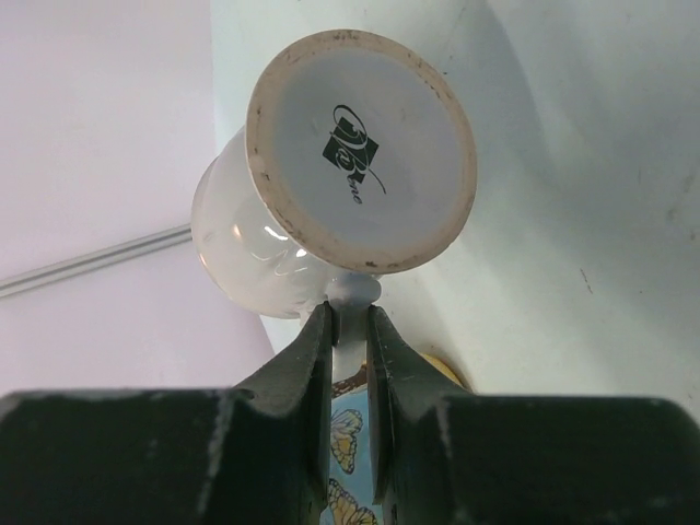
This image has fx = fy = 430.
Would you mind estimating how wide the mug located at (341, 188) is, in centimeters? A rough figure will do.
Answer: 7 centimeters
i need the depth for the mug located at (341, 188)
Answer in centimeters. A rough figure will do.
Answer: 12 centimeters
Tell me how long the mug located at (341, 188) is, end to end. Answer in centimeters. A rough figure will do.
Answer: 11 centimeters
